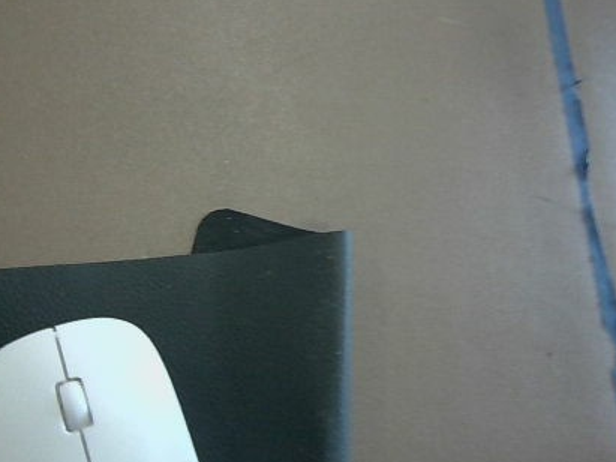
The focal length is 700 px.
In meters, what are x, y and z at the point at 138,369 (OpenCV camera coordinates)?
(-0.052, 0.042, 0.211)

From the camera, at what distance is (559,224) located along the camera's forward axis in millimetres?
304

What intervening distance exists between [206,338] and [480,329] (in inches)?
4.33

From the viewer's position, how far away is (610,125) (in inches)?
13.07

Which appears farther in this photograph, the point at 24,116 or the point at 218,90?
the point at 218,90

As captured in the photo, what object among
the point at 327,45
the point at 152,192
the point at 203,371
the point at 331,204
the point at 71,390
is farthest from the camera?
the point at 327,45

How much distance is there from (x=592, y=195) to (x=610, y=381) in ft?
0.27

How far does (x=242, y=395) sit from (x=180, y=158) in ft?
0.30

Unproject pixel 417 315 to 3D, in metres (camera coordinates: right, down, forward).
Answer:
(0.042, 0.033, 0.269)

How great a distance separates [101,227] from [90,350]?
0.05 meters

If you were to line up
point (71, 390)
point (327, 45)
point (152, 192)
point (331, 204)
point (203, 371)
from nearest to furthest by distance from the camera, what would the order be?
point (71, 390) → point (203, 371) → point (152, 192) → point (331, 204) → point (327, 45)

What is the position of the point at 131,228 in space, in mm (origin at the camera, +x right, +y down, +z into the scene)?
(-63, -1, 248)

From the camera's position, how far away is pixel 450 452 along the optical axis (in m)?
0.25

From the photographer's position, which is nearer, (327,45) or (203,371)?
(203,371)

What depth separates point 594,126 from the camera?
1.079ft

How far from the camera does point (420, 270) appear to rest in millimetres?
276

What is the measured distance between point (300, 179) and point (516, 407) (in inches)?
4.76

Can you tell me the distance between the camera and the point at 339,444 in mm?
229

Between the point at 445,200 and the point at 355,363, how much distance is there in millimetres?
81

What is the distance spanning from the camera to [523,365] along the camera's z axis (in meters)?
0.28

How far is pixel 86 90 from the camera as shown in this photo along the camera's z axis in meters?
0.26

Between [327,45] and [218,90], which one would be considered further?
[327,45]

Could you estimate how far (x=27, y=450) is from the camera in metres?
0.19
